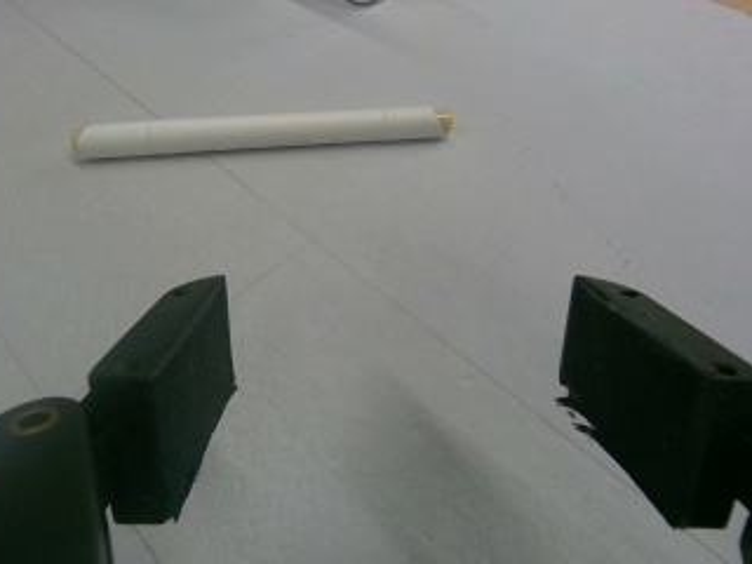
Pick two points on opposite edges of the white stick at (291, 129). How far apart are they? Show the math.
Actual span ≈ 14.7 cm
Endpoints: (74, 143), (451, 120)
Span in pixels = sqrt((451 - 74)^2 + (143 - 120)^2) = 378 px
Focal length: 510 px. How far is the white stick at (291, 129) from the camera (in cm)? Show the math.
Distance = focal length * actual span / span in pixels = 510 * 14.7 / 378 = 19.8 cm
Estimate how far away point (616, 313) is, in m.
0.083
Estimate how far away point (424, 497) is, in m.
0.127
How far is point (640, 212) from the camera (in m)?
0.192
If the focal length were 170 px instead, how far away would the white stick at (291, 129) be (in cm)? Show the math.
Distance = focal length * actual span / span in pixels = 170 * 14.7 / 378 = 6.6 cm
